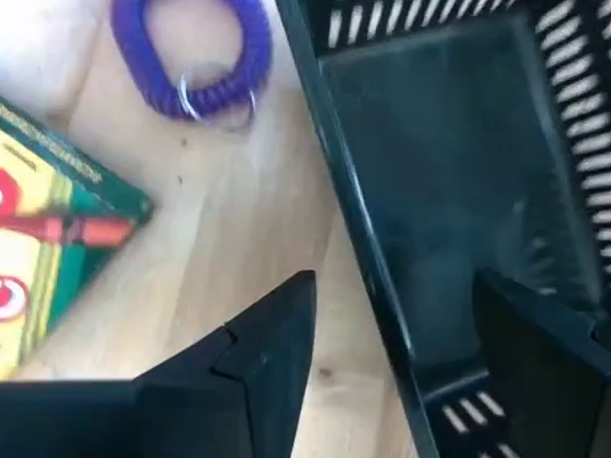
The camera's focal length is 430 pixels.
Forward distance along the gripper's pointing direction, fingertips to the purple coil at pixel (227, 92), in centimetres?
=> Approx. 5.4 cm.
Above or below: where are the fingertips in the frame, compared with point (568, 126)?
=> In the frame, the fingertips are below point (568, 126).
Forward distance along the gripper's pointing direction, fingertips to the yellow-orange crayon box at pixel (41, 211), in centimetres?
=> Approx. 2.4 cm.
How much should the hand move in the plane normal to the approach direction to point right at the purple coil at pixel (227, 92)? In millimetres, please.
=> You'd move 55 mm left and 45 mm up.
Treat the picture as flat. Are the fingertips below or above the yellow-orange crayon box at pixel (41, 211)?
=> In the picture, the fingertips are below the yellow-orange crayon box at pixel (41, 211).
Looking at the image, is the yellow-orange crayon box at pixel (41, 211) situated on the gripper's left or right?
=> Going by the photo, left.
